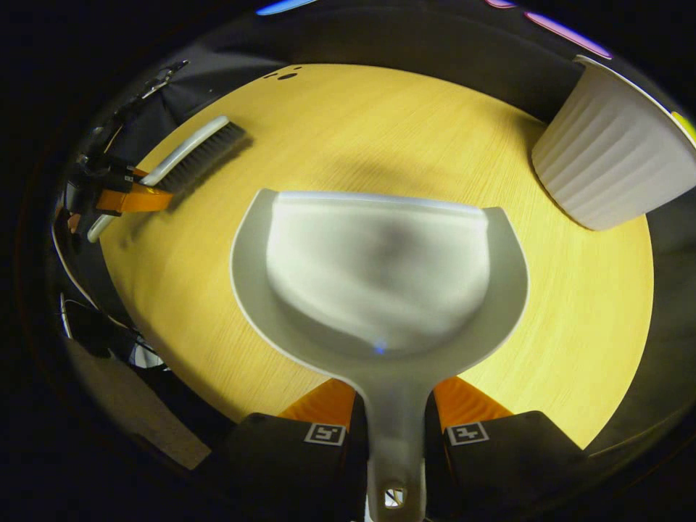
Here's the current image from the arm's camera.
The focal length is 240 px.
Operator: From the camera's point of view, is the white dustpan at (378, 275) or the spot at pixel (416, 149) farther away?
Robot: spot at pixel (416, 149)
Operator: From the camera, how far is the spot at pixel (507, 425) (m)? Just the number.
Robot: 0.050
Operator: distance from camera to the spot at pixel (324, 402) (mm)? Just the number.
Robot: 97
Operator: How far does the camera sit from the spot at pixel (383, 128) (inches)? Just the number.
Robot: 11.0
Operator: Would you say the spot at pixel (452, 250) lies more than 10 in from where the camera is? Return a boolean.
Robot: False
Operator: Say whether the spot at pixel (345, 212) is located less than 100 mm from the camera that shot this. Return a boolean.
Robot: False
